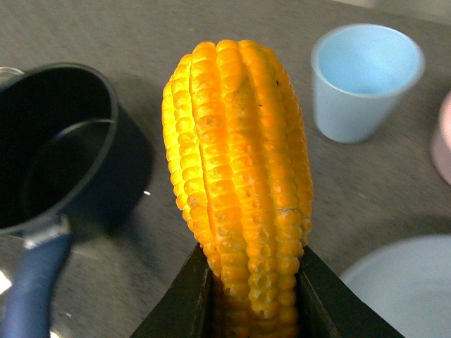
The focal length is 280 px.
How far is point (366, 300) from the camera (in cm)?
19.7
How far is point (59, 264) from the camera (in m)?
0.194
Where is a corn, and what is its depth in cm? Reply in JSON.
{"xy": [234, 134], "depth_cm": 7.5}
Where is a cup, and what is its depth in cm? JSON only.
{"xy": [367, 65], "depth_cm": 24.6}
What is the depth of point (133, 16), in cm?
44.5
